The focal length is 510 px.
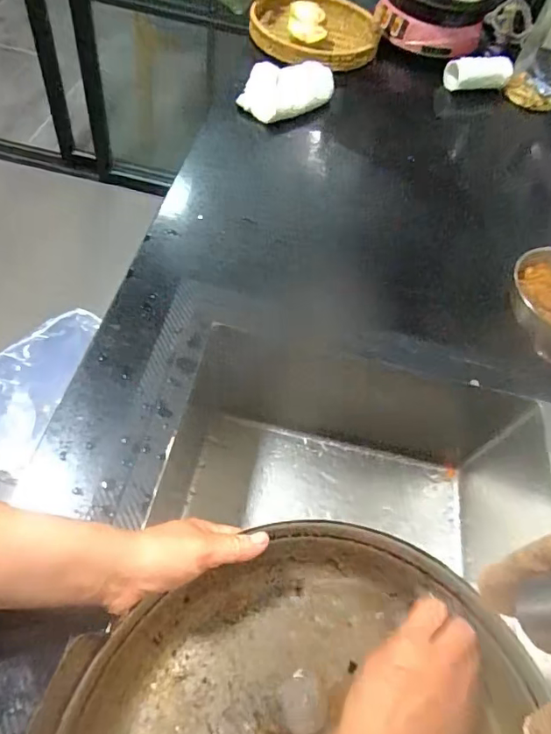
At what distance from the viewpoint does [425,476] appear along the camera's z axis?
2.164 feet

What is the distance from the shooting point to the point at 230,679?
16.07 inches

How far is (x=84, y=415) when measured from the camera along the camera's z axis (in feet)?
1.512

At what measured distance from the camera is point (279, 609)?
436 millimetres

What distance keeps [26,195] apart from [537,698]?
192.7cm

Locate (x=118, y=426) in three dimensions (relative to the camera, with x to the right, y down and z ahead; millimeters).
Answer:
(-142, 52, 462)

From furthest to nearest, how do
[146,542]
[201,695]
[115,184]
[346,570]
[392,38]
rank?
[115,184] → [392,38] → [346,570] → [201,695] → [146,542]

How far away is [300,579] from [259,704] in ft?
0.300

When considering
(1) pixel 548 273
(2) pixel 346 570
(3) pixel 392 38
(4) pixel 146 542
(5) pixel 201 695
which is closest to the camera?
(4) pixel 146 542

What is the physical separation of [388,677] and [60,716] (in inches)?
8.59

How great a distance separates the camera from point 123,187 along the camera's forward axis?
1.654 m

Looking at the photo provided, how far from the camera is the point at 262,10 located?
0.876 m

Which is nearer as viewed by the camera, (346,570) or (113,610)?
(113,610)

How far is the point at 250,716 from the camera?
0.399 metres

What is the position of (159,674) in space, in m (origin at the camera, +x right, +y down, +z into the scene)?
(-0.087, 0.229, 0.400)

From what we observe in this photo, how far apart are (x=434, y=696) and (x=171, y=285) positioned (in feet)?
1.416

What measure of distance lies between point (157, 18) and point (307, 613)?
4.709 ft

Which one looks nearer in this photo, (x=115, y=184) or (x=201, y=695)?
(x=201, y=695)

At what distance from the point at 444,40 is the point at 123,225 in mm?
1264

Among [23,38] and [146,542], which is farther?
[23,38]

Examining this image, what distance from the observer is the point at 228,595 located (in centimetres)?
42.9

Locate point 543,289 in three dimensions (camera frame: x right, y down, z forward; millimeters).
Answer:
(302, -89, 572)

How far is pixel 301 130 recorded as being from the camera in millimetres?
725
